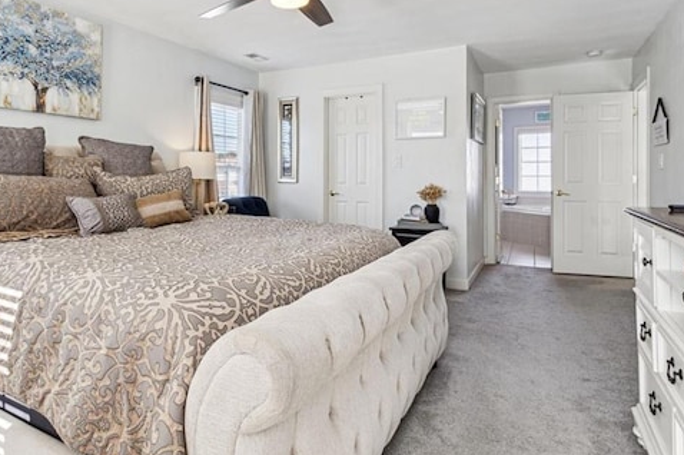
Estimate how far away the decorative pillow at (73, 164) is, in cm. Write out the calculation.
Edges: (45, 164), (102, 168)
Actual span: about 36.3 cm
Apparent span = sqrt((102 - 45)^2 + (168 - 164)^2) = 57 px
Focal length: about 450 px
Distance from the camera = focal length * actual span / apparent span = 450 * 36.3 / 57 = 286.6 cm
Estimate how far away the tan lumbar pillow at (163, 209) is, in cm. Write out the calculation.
Edges: (138, 213), (185, 204)
Actual span: about 30.8 cm
Apparent span = sqrt((185 - 138)^2 + (213 - 204)^2) = 48 px
Distance from the camera = focal length * actual span / apparent span = 450 * 30.8 / 48 = 288.8 cm
